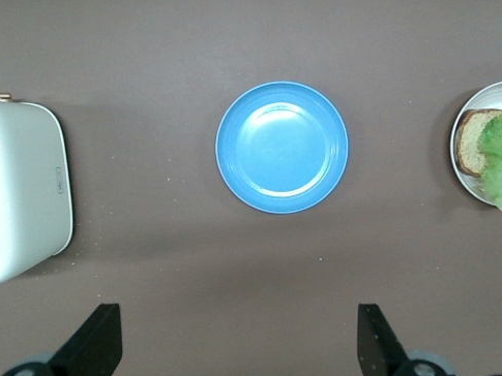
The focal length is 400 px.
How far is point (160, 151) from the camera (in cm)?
61.7
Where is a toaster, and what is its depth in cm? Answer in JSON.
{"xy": [1, 199], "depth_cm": 45.2}
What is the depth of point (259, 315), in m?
0.642
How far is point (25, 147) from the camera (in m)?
0.493
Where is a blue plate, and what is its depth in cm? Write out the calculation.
Position in the image: (282, 137)
Endpoints: (215, 147), (347, 147)
Size in the image = 347 - 215 = 132 px
True size ≈ 19.8 cm
Depth = focal length · true size / size in the image = 400 · 19.8 / 132 = 60.0 cm
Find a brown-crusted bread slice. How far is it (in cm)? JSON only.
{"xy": [471, 161], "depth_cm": 61.8}
